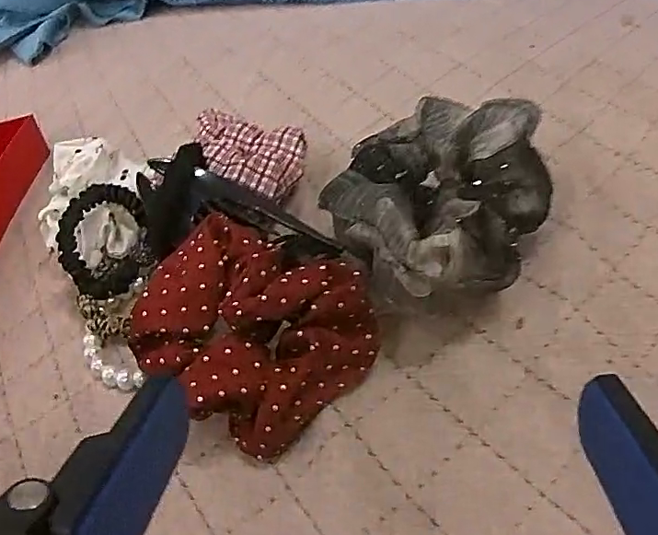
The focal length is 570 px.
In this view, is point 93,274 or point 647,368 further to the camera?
point 93,274

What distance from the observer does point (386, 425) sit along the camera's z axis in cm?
20.5

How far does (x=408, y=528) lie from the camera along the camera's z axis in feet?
0.577

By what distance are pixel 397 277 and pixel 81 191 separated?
0.167 meters

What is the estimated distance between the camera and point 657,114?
0.283 meters

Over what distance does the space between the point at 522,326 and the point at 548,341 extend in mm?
13

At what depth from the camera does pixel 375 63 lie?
376 mm

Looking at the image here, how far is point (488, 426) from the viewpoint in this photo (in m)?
0.194

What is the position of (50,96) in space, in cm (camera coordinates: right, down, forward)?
(-26.3, -15.3, 46.4)

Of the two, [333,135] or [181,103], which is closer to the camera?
[333,135]

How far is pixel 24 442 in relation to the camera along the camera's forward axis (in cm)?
22.7

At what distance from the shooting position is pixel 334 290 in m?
0.207

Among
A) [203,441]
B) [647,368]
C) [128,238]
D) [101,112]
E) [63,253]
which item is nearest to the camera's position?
[647,368]

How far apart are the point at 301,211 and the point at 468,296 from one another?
4.06 inches

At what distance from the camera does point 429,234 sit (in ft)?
0.704

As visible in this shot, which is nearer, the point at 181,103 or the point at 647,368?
the point at 647,368

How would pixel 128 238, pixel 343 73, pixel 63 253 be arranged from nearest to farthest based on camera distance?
1. pixel 63 253
2. pixel 128 238
3. pixel 343 73

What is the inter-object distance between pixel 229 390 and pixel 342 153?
0.172 m

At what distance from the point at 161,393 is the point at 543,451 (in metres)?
0.139

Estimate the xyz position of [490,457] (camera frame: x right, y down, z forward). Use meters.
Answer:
(0.055, 0.068, 0.186)

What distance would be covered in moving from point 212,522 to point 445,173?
0.551ft

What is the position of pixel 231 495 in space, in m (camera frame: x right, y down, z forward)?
(-0.037, 0.085, 0.197)

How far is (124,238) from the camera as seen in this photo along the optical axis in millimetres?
281
